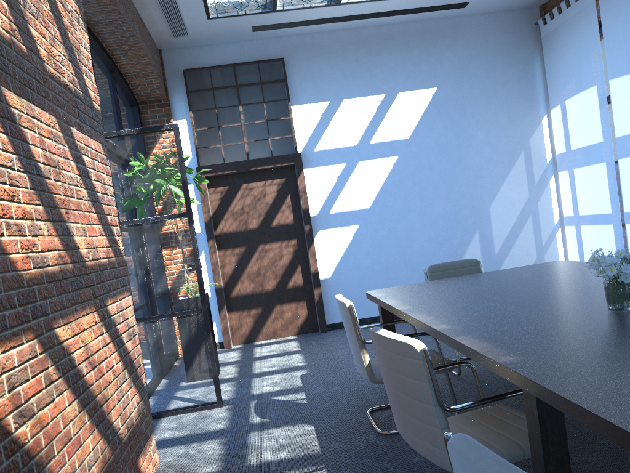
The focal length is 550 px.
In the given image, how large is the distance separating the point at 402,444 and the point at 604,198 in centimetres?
483

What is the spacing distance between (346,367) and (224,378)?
1308 mm

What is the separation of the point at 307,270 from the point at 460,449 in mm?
6358

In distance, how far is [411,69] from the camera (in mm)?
7450

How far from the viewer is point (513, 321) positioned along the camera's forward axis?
2722mm

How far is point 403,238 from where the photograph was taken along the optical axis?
24.7ft

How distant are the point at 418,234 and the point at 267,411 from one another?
3942mm

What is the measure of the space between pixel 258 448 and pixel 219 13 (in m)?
4.91

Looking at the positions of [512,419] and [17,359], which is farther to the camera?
[512,419]

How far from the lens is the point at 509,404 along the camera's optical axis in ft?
12.5

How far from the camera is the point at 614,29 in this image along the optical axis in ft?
19.9

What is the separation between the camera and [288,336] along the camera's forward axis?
295 inches

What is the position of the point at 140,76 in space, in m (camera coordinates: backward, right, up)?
(-6.46, -2.07, 2.16)

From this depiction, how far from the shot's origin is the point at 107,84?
592 cm

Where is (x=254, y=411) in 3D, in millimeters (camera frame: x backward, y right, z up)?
(-4480, -498, -1259)

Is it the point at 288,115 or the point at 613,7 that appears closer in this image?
the point at 613,7

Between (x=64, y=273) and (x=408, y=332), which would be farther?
(x=408, y=332)

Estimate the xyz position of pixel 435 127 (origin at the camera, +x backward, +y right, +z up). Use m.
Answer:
(-7.51, 1.66, 1.80)

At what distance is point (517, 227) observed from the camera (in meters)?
7.69

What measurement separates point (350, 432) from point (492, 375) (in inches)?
57.6

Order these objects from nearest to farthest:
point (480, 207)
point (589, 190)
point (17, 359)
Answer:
point (17, 359)
point (589, 190)
point (480, 207)

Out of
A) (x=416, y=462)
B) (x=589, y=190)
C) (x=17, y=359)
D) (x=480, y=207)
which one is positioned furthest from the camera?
(x=480, y=207)

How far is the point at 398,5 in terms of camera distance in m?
6.78
